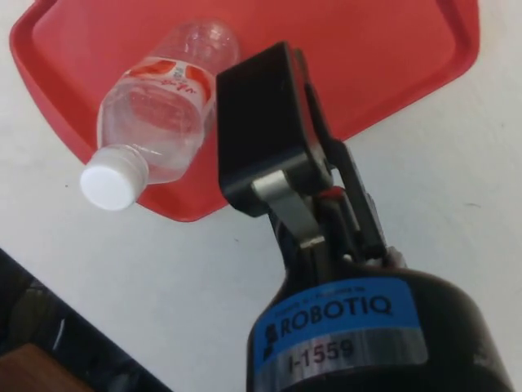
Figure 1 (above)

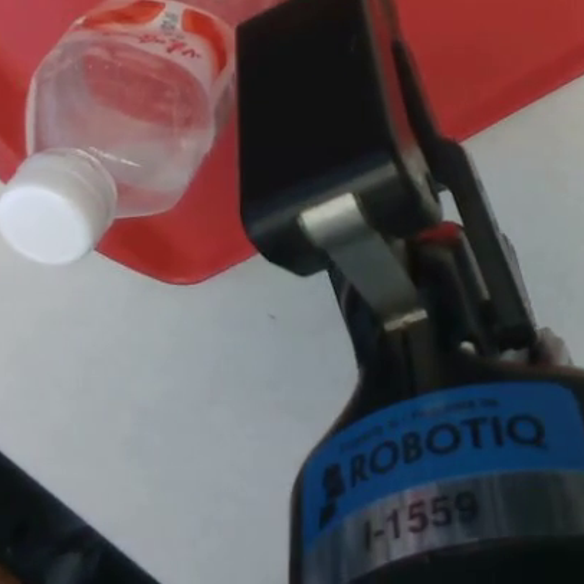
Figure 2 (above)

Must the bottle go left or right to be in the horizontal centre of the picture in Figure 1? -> right
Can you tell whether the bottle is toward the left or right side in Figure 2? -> left
